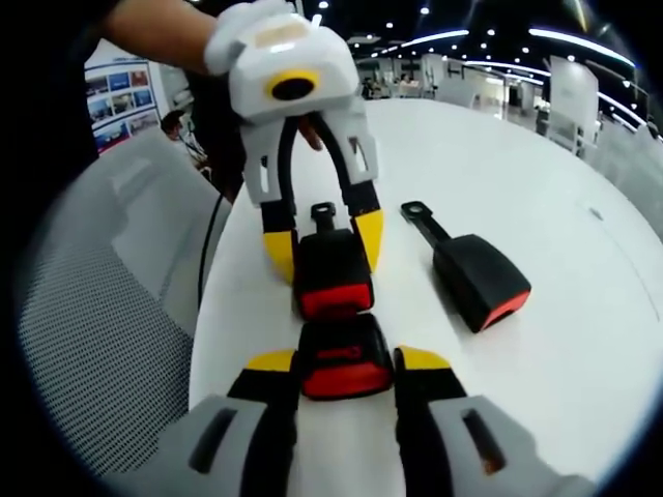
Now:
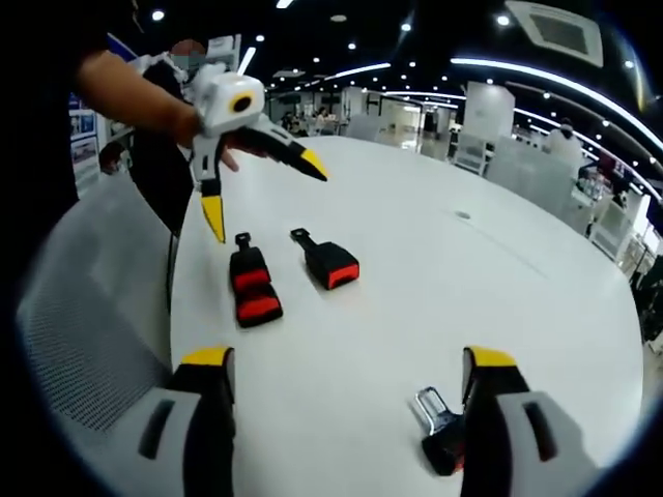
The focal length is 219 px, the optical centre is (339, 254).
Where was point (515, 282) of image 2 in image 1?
out of view
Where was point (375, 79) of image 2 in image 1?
[454, 46]
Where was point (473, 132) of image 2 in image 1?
[562, 111]
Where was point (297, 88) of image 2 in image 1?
[374, 55]
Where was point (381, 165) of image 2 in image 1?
[489, 131]
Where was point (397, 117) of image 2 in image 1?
[481, 88]
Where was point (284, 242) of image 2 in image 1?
[393, 223]
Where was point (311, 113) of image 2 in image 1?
[392, 79]
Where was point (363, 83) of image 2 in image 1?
[442, 50]
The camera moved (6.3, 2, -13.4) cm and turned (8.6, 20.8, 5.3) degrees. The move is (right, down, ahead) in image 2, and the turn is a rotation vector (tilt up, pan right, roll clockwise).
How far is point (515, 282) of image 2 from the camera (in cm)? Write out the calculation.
In image 1: out of view, so can't triangulate
Depth ≈ 28.6 cm
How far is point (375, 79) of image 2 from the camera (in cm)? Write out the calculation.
In image 1: (454, 46)
Lens distortion: too large to triangulate
Depth ≈ 491.3 cm
